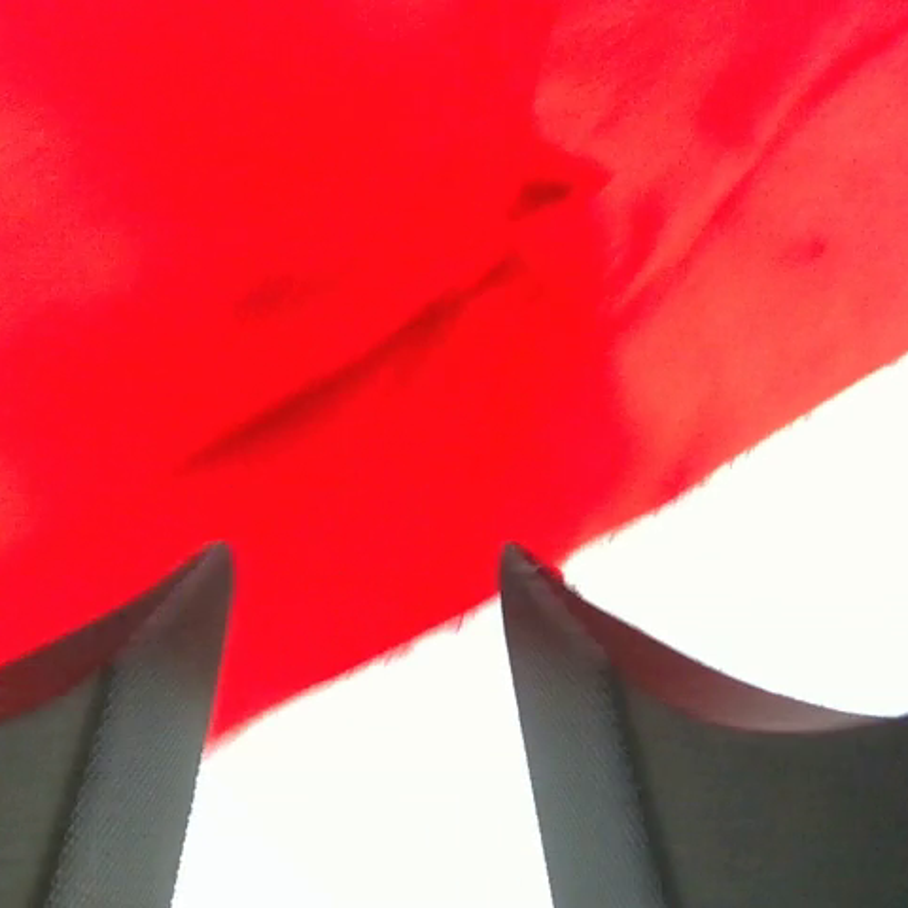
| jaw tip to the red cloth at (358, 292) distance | 2.1 inches |
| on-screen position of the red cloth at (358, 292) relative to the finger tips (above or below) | above |
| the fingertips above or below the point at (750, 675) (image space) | above |
